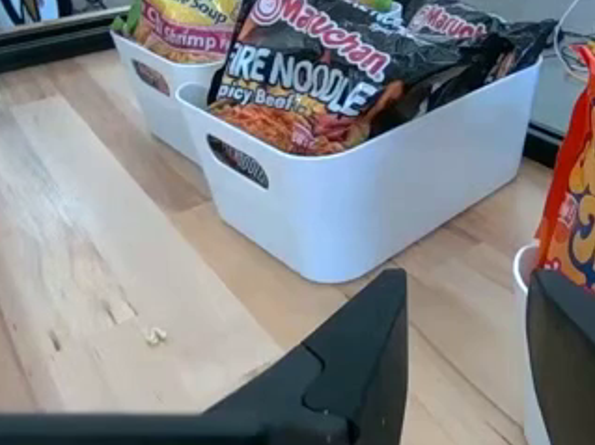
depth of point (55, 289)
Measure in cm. 33.3cm.
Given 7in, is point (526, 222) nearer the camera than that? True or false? False.
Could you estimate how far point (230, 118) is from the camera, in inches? 13.1in.
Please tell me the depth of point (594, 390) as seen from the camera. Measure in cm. 6.9cm.
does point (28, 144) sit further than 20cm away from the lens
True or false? True.
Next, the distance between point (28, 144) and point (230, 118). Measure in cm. 20.5cm.
